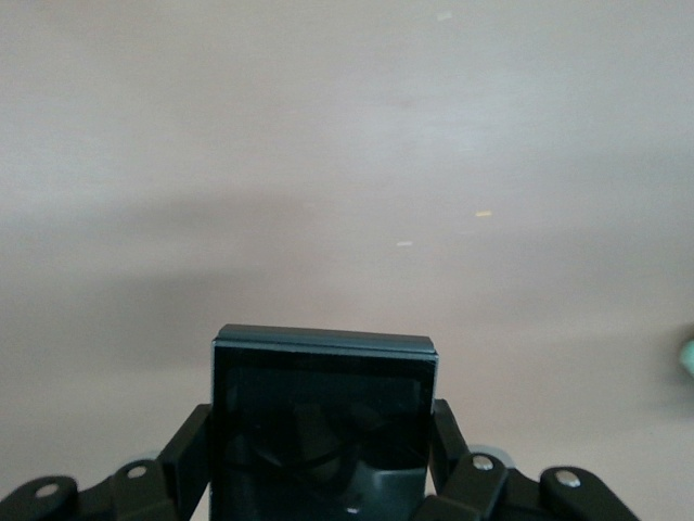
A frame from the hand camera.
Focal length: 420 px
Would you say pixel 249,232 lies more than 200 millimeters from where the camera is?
yes
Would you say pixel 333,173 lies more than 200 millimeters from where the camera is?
yes
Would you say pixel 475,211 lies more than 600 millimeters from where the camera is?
no
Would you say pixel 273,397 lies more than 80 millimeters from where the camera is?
yes
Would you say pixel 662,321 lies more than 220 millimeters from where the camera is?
yes
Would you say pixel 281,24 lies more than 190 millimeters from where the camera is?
yes
